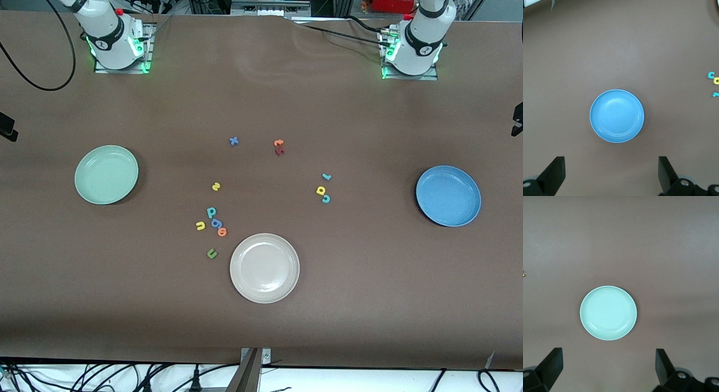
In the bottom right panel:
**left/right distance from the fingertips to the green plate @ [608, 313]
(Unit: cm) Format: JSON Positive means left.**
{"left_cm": 3.1}

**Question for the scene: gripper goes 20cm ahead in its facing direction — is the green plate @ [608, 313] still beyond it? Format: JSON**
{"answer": true}

